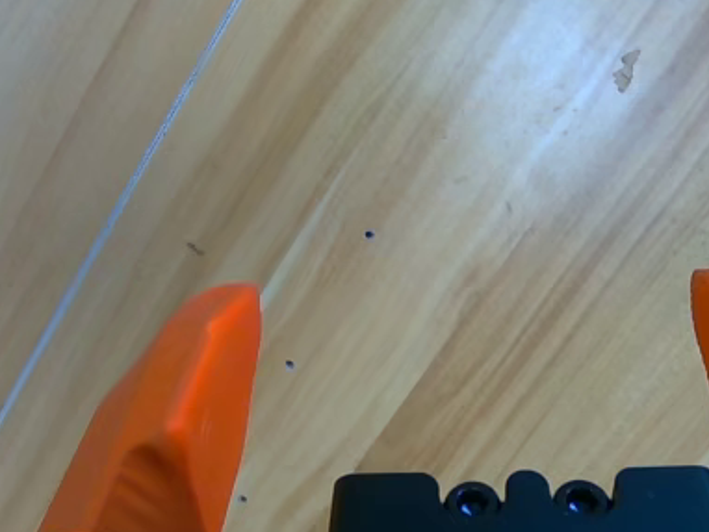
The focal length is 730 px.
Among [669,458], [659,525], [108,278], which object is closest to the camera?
[659,525]

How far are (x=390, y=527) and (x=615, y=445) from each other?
28.9 centimetres

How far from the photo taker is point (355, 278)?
308mm

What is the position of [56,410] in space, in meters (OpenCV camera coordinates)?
(-0.127, 0.062, 0.328)

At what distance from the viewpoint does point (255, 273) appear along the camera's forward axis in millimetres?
308

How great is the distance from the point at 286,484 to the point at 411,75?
0.191 meters

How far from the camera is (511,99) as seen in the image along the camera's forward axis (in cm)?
28.4

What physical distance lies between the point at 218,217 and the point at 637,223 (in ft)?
0.570

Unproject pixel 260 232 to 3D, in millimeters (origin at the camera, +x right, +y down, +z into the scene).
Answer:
(-37, -14, 302)

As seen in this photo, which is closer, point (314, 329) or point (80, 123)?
point (80, 123)

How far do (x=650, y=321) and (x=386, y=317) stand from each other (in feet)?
0.384

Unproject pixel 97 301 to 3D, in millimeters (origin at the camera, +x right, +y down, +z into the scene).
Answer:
(-105, 14, 312)

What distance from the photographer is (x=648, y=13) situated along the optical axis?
0.273 metres

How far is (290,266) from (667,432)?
0.628 feet

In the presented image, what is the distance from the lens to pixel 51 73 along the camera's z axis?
0.931 ft

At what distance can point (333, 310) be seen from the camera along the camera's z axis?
1.025 ft

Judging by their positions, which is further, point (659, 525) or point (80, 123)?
point (80, 123)

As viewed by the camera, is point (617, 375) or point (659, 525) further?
point (617, 375)

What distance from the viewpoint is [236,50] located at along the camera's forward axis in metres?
0.280

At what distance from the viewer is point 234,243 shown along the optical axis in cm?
30.4

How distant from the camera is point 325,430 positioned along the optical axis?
1.085 ft

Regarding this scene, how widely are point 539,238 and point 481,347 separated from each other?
55mm

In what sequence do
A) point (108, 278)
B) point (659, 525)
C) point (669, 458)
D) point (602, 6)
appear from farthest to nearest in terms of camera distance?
point (669, 458) > point (108, 278) > point (602, 6) > point (659, 525)
